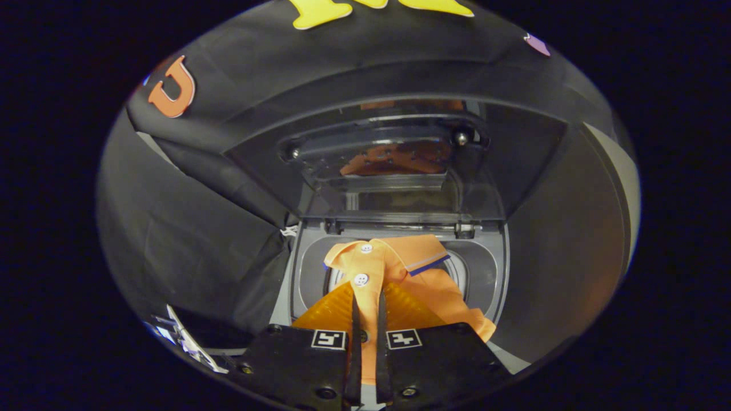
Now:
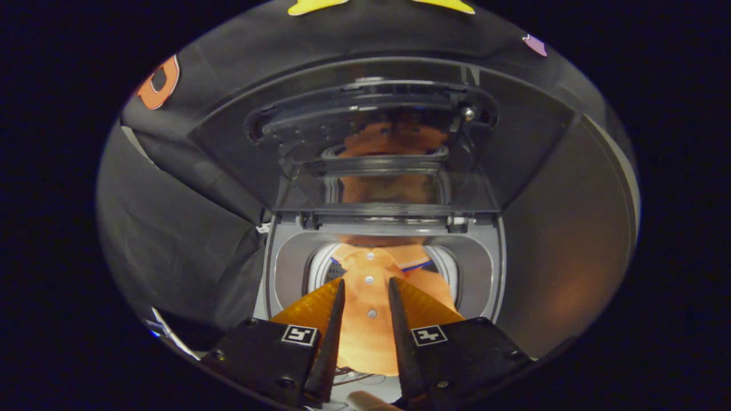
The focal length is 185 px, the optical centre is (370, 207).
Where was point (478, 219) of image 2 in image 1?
[485, 226]
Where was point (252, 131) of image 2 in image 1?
[284, 154]
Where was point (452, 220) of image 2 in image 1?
[460, 227]
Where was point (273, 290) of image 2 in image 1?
[297, 290]
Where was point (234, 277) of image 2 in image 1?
[256, 277]
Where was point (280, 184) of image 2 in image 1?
[303, 191]
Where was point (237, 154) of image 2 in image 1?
[267, 170]
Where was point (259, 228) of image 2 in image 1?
[283, 231]
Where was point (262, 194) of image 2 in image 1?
[289, 203]
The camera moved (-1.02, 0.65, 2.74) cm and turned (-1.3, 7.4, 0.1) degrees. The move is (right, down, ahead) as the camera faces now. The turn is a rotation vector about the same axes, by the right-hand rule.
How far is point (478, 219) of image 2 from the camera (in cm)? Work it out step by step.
In image 1: (485, 226)
Lens distortion: too large to triangulate
Depth ~ 19.9 cm
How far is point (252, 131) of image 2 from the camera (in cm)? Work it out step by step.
In image 1: (284, 154)
Lens distortion: too large to triangulate
Depth ~ 11.5 cm
